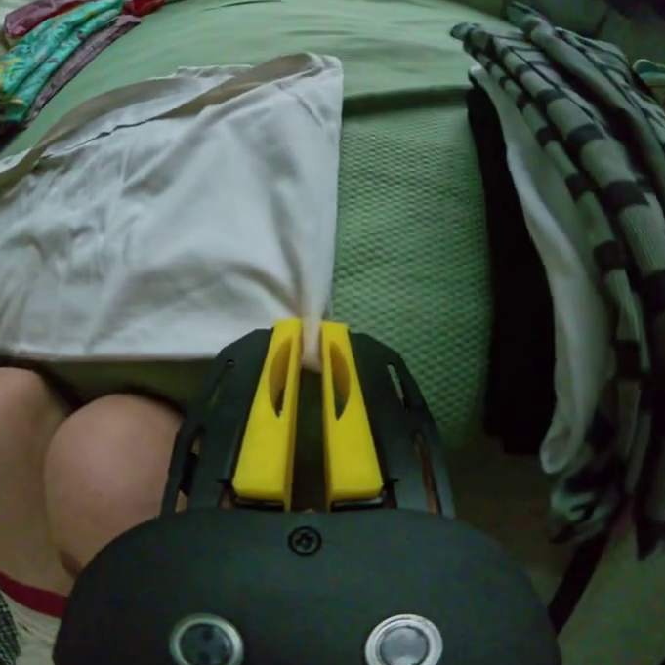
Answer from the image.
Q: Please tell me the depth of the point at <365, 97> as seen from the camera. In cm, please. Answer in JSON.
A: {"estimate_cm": 21.9}
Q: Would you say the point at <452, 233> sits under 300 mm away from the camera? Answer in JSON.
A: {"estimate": true}
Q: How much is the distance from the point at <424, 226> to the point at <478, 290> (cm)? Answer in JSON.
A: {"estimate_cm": 6.7}
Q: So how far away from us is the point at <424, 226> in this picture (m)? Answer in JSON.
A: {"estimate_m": 0.206}
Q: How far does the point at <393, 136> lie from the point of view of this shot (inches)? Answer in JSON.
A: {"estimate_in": 8.8}
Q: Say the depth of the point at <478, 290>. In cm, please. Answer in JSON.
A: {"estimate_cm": 19.3}
